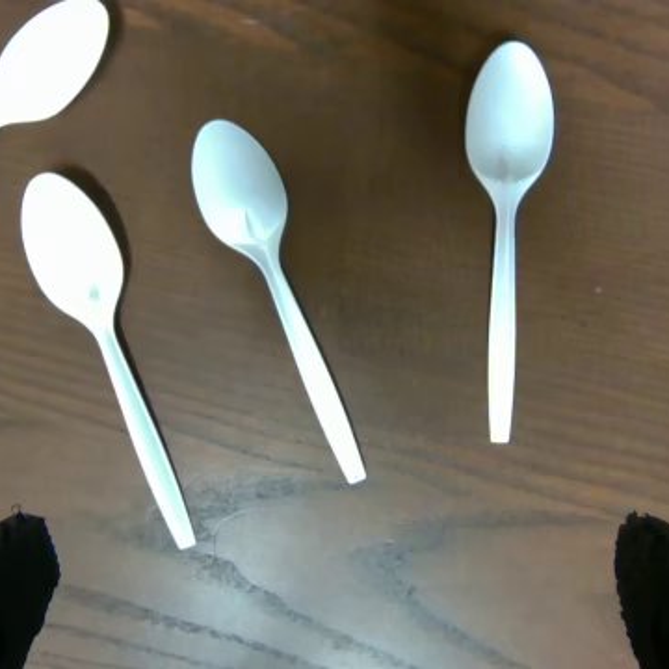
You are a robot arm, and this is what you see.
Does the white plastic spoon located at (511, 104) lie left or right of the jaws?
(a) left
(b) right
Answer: (b)
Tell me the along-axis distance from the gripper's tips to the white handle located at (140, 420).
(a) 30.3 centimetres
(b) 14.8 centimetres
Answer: (b)
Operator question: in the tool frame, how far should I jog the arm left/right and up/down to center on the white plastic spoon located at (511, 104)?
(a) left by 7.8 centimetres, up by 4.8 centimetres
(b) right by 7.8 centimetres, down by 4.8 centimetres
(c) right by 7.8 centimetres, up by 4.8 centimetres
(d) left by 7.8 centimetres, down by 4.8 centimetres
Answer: (c)
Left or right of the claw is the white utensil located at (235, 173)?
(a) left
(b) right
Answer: (a)
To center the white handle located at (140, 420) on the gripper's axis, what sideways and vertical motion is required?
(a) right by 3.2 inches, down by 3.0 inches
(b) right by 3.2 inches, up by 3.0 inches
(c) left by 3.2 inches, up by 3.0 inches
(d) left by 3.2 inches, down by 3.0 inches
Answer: (d)
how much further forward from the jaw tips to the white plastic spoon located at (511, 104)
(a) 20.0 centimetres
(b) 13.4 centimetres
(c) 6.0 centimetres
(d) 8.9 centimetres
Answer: (a)
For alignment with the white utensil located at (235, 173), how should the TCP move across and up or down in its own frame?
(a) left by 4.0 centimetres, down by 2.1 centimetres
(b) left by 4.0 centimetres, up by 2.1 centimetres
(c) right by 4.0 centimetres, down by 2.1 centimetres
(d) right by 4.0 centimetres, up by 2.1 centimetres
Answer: (b)
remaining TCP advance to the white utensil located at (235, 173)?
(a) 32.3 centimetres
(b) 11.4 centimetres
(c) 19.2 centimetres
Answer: (c)
